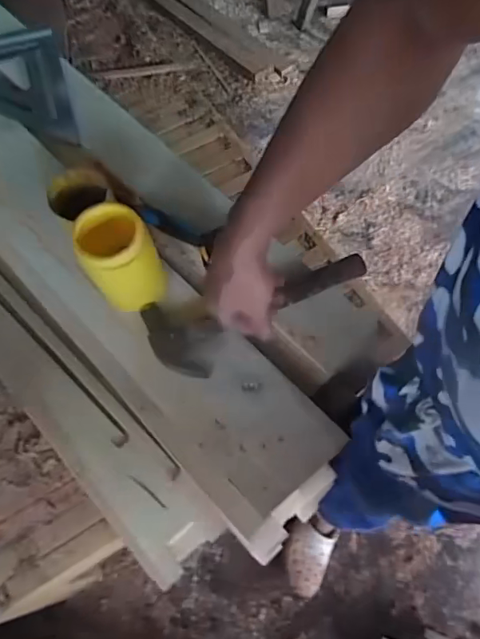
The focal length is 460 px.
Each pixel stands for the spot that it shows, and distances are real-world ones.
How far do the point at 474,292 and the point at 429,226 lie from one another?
1.422 meters

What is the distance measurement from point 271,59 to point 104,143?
150.3 cm

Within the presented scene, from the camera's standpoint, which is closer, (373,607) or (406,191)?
(373,607)

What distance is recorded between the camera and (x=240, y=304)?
47.0 centimetres

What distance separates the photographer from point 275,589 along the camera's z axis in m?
1.143

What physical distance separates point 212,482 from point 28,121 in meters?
0.707

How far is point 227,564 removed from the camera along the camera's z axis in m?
1.163

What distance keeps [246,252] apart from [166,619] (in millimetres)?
1063

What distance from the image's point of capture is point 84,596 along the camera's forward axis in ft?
3.803

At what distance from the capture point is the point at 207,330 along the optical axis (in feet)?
2.098

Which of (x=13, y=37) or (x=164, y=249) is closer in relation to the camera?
(x=164, y=249)

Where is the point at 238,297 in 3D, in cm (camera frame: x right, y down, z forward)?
(0.0, -2.3, 46.1)

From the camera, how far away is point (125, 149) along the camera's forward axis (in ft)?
2.656

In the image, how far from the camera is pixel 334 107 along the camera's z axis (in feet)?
1.233

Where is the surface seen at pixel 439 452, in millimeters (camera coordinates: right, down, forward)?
(193, 128, 429)

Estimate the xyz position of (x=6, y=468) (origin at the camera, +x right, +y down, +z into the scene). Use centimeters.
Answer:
(-41.7, 26.8, 85.5)

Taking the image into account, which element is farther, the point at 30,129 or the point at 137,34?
the point at 137,34

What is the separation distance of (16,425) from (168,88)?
3.091 feet

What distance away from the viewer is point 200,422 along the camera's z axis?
62.2 centimetres

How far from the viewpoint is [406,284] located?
4.927ft

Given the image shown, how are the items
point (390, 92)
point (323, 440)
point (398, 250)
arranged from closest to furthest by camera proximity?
point (390, 92)
point (323, 440)
point (398, 250)

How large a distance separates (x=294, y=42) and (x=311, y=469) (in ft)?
6.576

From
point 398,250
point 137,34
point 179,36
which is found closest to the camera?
point 137,34
